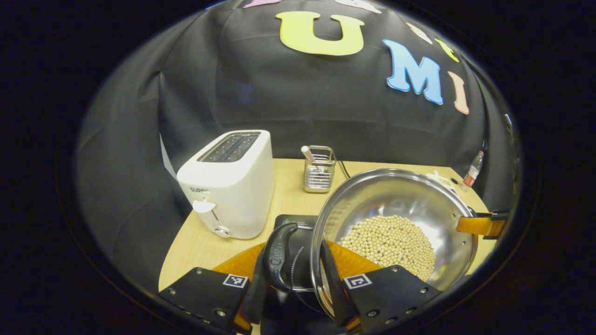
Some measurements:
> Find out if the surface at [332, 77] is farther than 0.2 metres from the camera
Yep
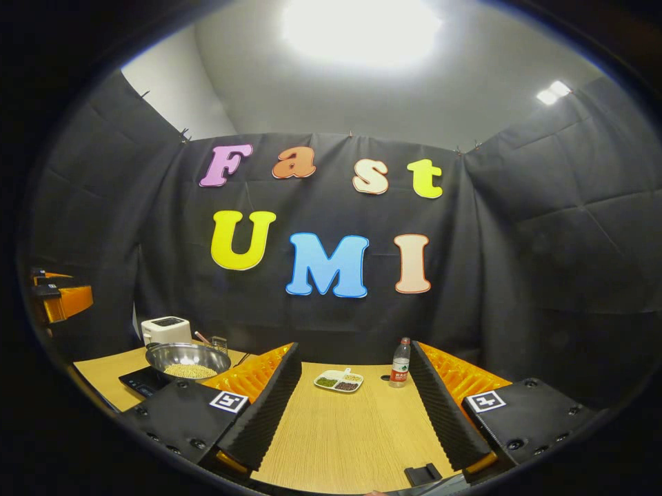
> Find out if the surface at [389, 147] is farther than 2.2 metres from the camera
Nope
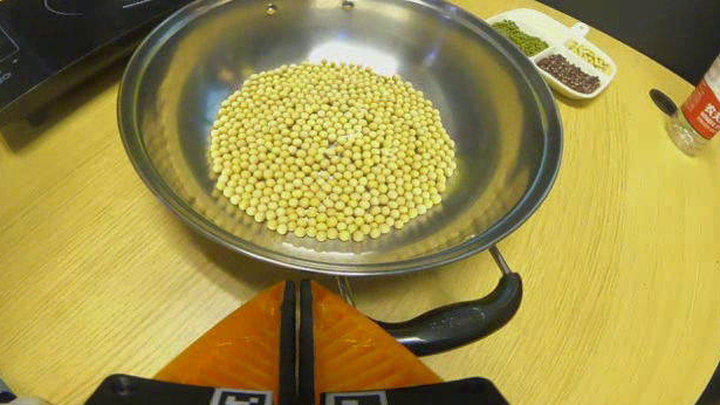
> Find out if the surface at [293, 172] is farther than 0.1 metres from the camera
Yep
